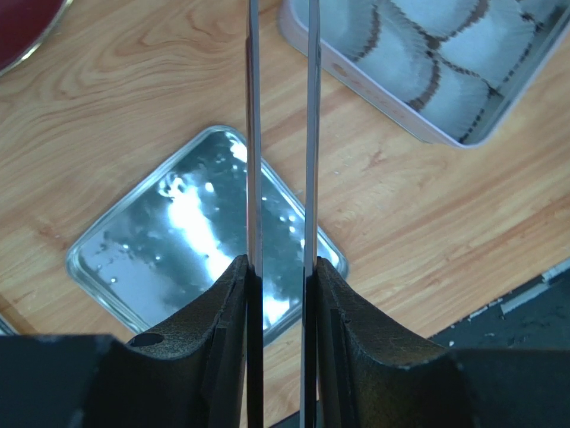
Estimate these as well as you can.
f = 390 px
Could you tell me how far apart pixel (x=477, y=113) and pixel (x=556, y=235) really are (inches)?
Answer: 7.1 inches
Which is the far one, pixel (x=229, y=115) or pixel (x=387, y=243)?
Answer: Pixel (x=387, y=243)
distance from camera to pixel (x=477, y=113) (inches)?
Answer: 12.6 inches
